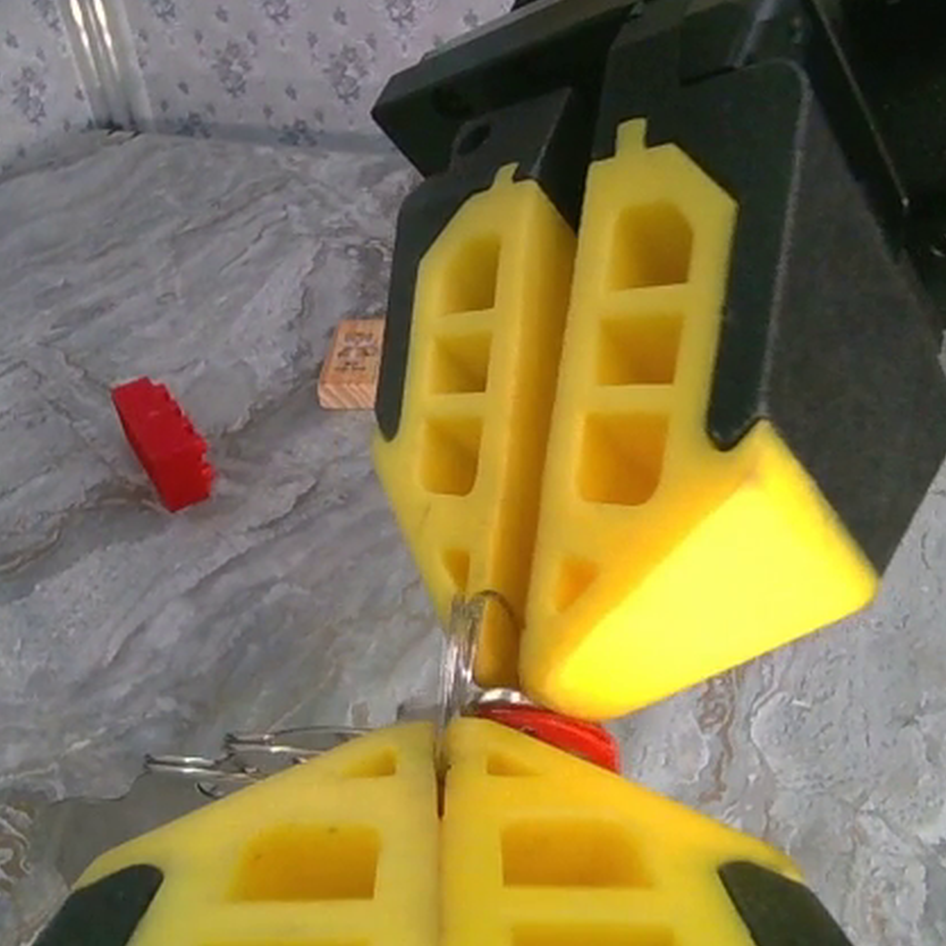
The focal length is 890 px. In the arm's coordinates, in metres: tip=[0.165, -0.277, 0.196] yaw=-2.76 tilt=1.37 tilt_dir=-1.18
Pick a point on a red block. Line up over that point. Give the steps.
Red block: at (171, 450)
Going straight down, the gripper lands: below the image
Offset right in the image ≈ -0.123 m
Offset up in the image ≈ 0.247 m
Image right, in the arm's axes = (cos(yaw), sin(yaw)) = (cos(-2.76), sin(-2.76)) = (-0.928, -0.372)
Image up, in the arm's axes = (-sin(yaw), cos(yaw)) = (0.372, -0.928)
Move = offset right × image right + offset up × image up = -0.123 × (-0.928, -0.372) + 0.247 × (0.372, -0.928) = (0.206, -0.183) m
Goal = tip + move = (0.165, -0.277) + (0.206, -0.183) = (0.371, -0.460) m
Length of the move = √(0.206² + (-0.183)²) = 0.276 m
Lined up to begin with (within 0.02 m)? 0.276 ≥ 0.02, so no
